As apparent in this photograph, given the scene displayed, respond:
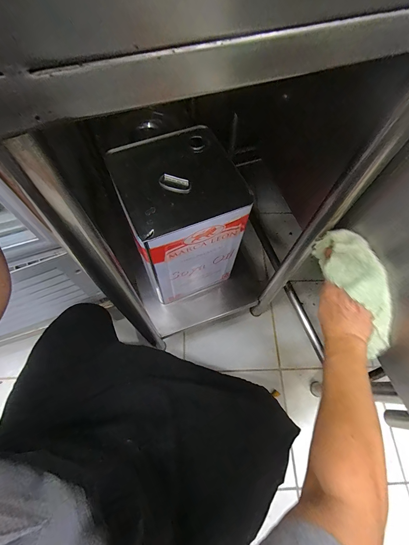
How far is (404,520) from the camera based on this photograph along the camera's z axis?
707mm

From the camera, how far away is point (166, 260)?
0.55m

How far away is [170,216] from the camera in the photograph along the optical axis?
0.52 m

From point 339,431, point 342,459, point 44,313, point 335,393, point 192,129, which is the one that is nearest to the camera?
point 342,459

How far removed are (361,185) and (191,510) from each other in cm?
51.9

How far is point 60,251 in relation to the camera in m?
0.49

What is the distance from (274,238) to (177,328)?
54.2 cm

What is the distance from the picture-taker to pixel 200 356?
87.8 cm

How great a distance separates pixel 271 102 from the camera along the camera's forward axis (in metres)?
0.76

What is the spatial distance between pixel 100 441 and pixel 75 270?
318 millimetres

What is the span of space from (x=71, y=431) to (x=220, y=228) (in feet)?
1.43

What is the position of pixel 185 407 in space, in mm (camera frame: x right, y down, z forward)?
(-36, 262, 518)

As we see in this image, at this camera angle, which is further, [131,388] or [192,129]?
[192,129]

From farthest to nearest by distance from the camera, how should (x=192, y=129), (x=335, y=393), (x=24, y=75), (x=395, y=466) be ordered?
(x=395, y=466), (x=192, y=129), (x=335, y=393), (x=24, y=75)

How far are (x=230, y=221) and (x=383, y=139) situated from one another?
276mm

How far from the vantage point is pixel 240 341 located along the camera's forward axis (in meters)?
0.89

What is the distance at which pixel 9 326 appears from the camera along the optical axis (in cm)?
63.5

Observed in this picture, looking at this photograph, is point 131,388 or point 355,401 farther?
point 131,388

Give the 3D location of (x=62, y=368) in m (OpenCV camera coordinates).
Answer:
(-0.306, 0.208, 0.579)

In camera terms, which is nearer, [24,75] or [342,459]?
[24,75]

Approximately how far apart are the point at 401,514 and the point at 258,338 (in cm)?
57.6

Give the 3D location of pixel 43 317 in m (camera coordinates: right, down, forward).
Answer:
(-0.401, 0.113, 0.668)

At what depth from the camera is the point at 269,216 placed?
3.722 ft
